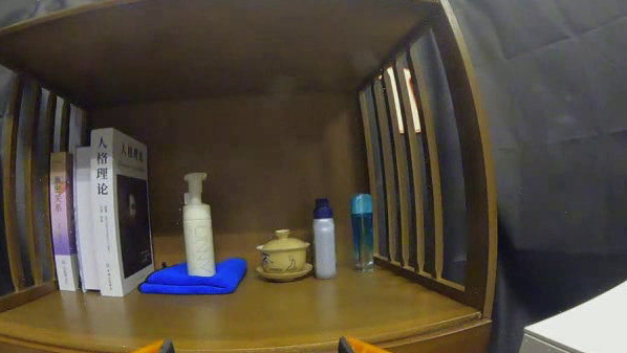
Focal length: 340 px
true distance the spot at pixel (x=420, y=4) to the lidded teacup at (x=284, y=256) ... 41.8 centimetres
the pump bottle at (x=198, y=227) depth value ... 47.9 centimetres
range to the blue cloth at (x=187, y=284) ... 41.9 centimetres
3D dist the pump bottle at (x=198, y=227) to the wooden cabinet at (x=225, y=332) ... 22.9 centimetres
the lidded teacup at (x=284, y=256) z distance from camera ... 48.0 centimetres
